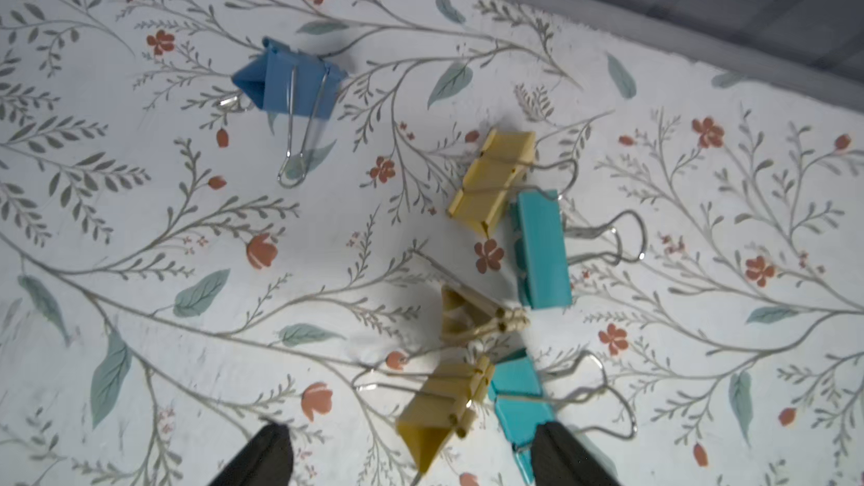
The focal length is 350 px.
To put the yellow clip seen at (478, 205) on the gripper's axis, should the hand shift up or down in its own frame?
Up.

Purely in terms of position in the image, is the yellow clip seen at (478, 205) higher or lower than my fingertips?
Higher.

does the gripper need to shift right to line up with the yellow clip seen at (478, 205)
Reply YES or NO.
YES.

